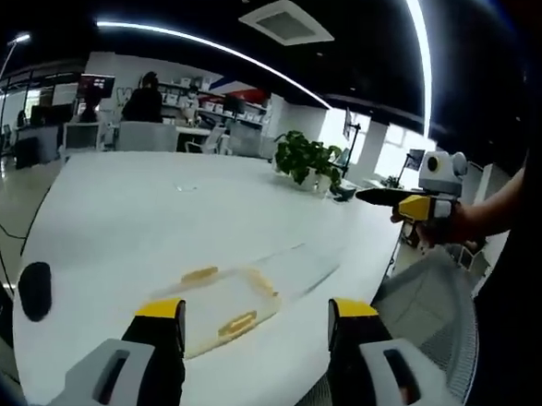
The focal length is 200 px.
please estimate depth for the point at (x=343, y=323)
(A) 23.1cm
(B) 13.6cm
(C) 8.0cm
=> (C)
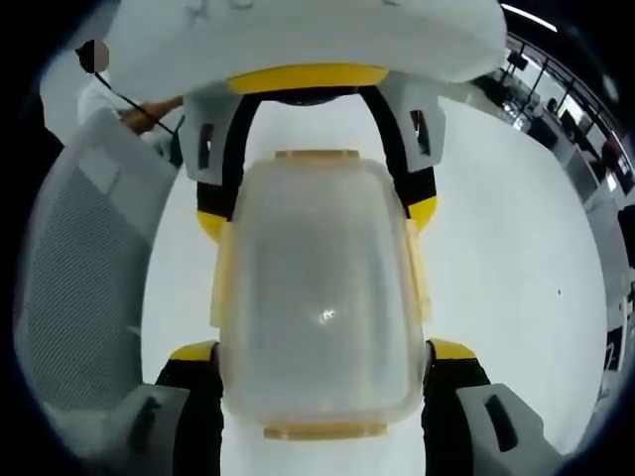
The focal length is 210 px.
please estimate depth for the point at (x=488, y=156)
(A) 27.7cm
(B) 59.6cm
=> (A)
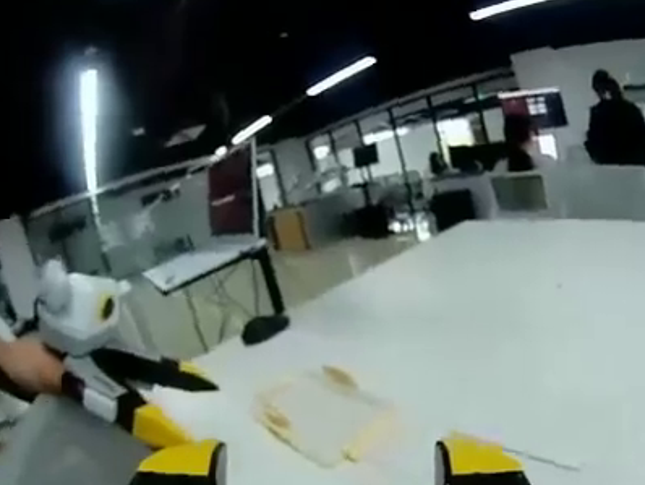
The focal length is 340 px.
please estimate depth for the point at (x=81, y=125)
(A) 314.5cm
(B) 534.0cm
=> (A)
